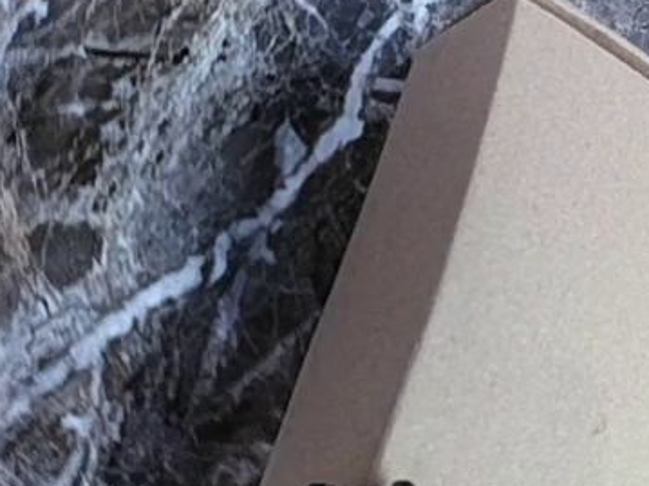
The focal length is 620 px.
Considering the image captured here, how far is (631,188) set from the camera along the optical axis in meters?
0.121

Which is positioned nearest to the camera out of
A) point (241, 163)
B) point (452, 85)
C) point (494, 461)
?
point (494, 461)

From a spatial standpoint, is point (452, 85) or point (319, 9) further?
point (319, 9)

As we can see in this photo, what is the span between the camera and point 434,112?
0.427 ft

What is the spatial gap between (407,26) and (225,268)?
8.5 centimetres

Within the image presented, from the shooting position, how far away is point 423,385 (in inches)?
4.00

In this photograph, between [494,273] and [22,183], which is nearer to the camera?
[494,273]

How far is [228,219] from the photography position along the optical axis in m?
0.147

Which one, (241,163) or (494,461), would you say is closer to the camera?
(494,461)

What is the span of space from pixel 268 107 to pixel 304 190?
0.075ft

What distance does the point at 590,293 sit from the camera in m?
0.115

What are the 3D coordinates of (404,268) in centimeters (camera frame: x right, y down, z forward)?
(1.5, 0.5, 11.8)

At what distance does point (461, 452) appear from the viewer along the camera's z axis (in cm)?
10.3

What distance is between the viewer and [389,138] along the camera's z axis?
5.77 inches

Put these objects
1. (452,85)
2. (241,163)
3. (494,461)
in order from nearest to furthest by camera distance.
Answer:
1. (494,461)
2. (452,85)
3. (241,163)

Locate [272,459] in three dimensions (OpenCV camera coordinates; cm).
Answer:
(-1.2, 5.0, 13.8)

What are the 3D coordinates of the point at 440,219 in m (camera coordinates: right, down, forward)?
(0.021, -0.004, 0.112)

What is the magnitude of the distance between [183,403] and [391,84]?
3.87 inches

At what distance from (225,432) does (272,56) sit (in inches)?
3.69

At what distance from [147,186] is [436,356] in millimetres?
78

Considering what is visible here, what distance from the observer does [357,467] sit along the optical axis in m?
0.103

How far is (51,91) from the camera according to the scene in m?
0.136

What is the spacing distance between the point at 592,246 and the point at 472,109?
0.037 metres
